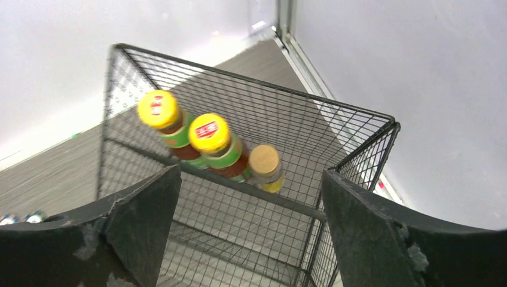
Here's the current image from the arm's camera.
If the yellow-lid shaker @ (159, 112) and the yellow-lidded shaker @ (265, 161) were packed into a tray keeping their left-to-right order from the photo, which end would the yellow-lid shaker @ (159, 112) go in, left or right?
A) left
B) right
A
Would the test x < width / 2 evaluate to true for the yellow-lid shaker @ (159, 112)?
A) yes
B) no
A
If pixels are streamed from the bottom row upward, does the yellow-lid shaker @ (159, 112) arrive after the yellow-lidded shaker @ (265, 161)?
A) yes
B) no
A
